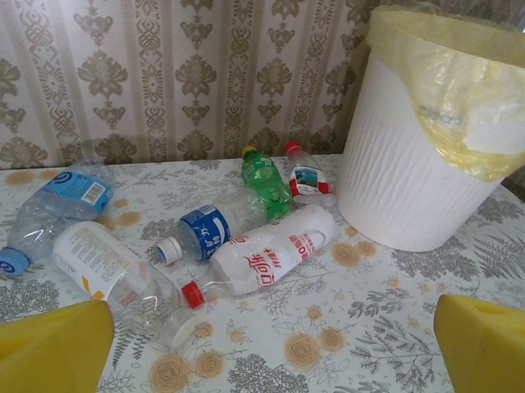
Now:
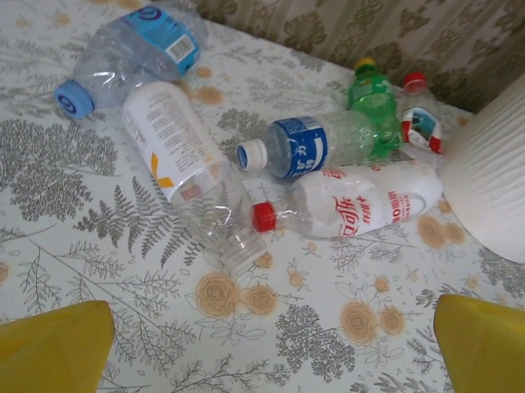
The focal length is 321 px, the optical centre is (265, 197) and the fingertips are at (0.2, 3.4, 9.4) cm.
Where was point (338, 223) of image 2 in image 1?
[253, 275]
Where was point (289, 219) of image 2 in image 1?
[216, 288]
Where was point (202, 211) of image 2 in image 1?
[141, 310]
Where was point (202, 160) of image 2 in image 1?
[121, 267]
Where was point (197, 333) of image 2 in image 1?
out of view
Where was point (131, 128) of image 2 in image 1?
[62, 265]
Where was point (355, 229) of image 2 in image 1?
[271, 276]
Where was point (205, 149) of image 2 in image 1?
[122, 258]
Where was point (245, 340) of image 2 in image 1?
out of view
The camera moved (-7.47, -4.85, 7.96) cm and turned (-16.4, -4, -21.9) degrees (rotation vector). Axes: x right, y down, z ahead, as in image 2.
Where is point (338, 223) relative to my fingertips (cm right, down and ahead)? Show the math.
In image 1: (253, 275)
Lens distortion: small
Corrected for the turn = (253, 275) rotated by (16.4, 4, 21.9) degrees = (265, 178)
Shift in x = 265 - 338 = -73 px
Pixels from centre = 265 - 265 = 0 px
Depth = (focal length · move right - pixels from centre · move ahead) / shift = (321 · (-7.47) - 0 · 7.96) / (-73) = (-2397.87 - 0) / (-73) = -2397.87 / (-73) = 32.8 cm
Right of the camera = (x - centre x) · depth / focal length = (338 - 265) · 32.8 / 321 = 7.5 cm
Down from the camera = (y - centre y) · depth / focal length = (223 - 197) · 32.8 / 321 = 2.7 cm
Offset = (right, down, depth) - fingertips = (7.5, 2.7, 32.8) - (0.2, 3.4, 9.4) = (7.3, -0.7, 23.4) cm
Would the fingertips close on that exact spot? no
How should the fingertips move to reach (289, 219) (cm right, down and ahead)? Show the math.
In image 1: (216, 288)
Lens distortion: small
Corrected for the turn = (216, 288) rotated by (16.4, 4, 21.9) degrees = (227, 176)
Shift in x = 227 - 289 = -62 px
Pixels from centre = 227 - 265 = -38 px
Depth = (focal length · move right - pixels from centre · move ahead) / shift = (321 · (-7.47) - (-38) · 7.96) / (-62) = (-2397.87 - (-302.48)) / (-62) = -2095.39 / (-62) = 33.8 cm
Right of the camera = (x - centre x) · depth / focal length = (289 - 265) · 33.8 / 321 = 2.5 cm
Down from the camera = (y - centre y) · depth / focal length = (219 - 197) · 33.8 / 321 = 2.3 cm
Offset = (right, down, depth) - fingertips = (2.5, 2.3, 33.8) - (0.2, 3.4, 9.4) = (2.3, -1.1, 24.4) cm
Would the fingertips close on that exact spot? no
